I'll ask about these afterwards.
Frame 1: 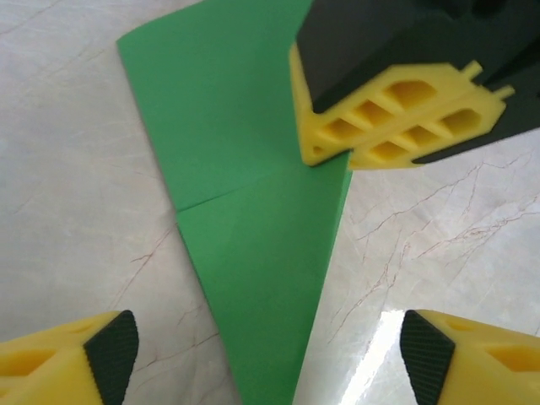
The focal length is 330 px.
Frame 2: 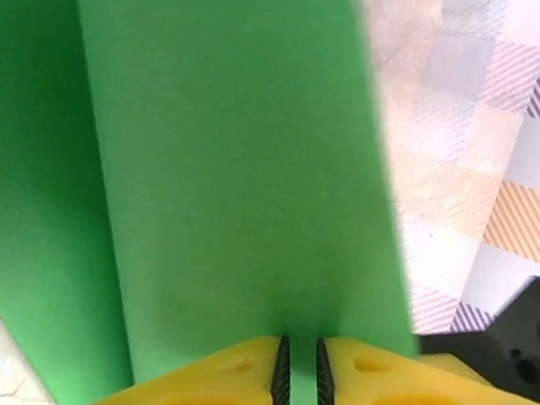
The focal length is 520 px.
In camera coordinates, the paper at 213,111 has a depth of 3.0 in.
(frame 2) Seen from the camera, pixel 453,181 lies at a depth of 15.8 in.
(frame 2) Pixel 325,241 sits 3.3 in from the camera.
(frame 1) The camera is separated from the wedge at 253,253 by 5.4 in.
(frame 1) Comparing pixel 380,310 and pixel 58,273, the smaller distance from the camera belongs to pixel 58,273.
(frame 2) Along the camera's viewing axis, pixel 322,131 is 3.0 in out.
